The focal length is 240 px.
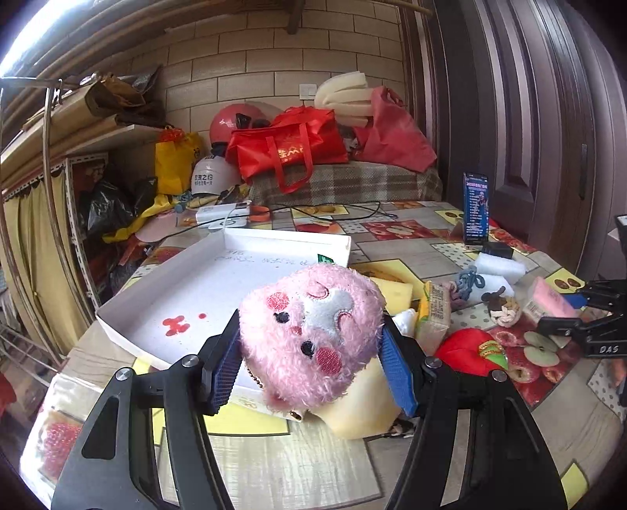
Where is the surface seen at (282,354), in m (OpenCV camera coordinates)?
(-0.010, 0.036, 0.083)

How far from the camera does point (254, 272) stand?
36.8 cm

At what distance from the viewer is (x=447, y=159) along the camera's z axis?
2.676ft

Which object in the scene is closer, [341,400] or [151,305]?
[341,400]

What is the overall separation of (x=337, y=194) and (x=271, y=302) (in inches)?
30.95

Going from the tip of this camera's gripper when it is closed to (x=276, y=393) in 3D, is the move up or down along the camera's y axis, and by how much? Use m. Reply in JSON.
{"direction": "down", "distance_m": 0.018}

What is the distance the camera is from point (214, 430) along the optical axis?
0.140 m

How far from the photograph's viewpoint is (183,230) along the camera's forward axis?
1.721 ft

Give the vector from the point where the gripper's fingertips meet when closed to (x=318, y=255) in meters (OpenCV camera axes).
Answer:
(0.012, -0.037, 0.268)

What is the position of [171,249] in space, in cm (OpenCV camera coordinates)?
(-29.4, -1.5, 45.0)

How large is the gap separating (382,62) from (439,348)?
1357 mm

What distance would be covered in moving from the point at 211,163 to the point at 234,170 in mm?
95

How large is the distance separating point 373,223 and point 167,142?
2.540ft

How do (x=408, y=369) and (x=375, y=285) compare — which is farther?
(x=375, y=285)

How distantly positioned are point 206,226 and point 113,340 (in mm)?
419

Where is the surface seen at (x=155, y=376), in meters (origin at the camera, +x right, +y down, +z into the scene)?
(-0.055, 0.043, 0.065)

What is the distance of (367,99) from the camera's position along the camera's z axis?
2.500 feet

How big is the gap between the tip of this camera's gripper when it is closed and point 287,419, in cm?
9.7

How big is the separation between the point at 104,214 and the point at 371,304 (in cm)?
102.2

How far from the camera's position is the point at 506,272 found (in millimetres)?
284

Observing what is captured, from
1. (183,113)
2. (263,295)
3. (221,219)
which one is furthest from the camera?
(183,113)

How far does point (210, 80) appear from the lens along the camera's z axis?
0.858 m

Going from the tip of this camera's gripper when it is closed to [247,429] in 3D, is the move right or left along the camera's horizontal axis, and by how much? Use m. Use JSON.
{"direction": "left", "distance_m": 0.048}

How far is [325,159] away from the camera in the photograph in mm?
797

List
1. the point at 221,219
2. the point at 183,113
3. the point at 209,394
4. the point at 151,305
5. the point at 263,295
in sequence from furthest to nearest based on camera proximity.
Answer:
the point at 183,113
the point at 221,219
the point at 151,305
the point at 263,295
the point at 209,394

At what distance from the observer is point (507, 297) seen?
245 millimetres

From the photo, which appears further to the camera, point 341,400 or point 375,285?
point 341,400
